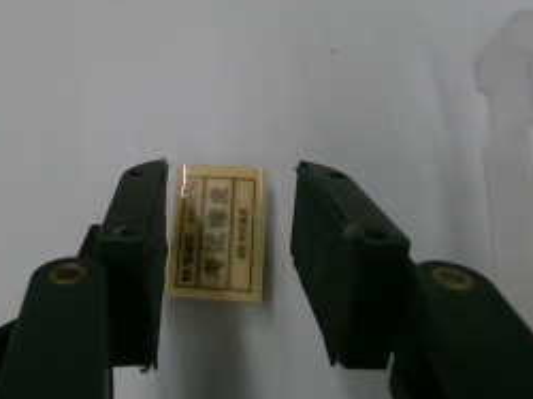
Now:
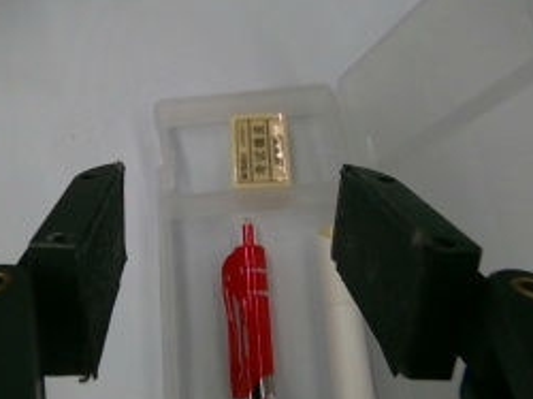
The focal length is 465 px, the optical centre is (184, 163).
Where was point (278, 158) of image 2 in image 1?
moved
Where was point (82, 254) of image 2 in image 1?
on the gripper
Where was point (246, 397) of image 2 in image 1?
out of view
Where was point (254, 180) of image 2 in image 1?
moved
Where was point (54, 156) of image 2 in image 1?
[302, 79]
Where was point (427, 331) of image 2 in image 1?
on the gripper
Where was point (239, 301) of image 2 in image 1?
out of view
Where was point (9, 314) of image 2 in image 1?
on the gripper
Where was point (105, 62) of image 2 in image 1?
out of view
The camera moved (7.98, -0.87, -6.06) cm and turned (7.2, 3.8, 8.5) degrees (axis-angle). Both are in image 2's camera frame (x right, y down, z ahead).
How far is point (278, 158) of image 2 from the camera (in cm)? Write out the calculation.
Match in image 1: it moved, so can't triangulate
Estimated depth ~ 17.6 cm
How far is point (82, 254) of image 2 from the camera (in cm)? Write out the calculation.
Match in image 1: it moves with the camera, so can't triangulate
Estimated depth ~ 6.9 cm
